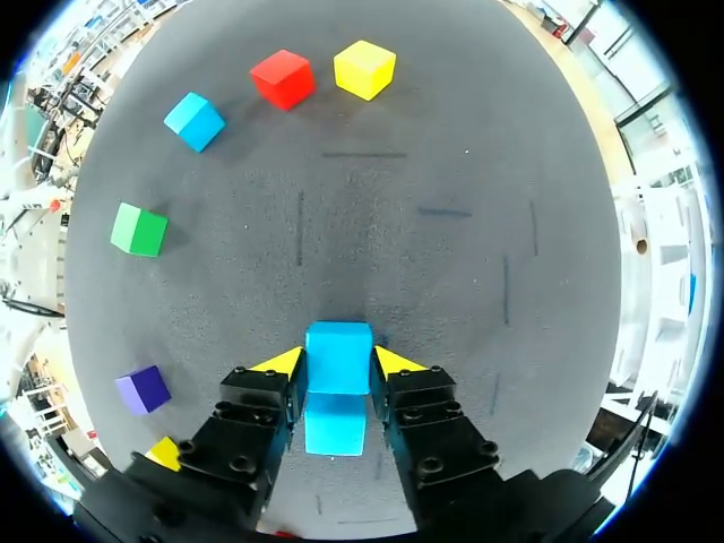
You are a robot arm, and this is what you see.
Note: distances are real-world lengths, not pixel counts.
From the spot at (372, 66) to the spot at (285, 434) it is 189 mm.
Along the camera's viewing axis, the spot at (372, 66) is 111 mm out.
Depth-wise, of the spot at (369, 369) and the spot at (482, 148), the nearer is the spot at (369, 369).
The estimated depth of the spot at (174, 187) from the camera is 136 mm.
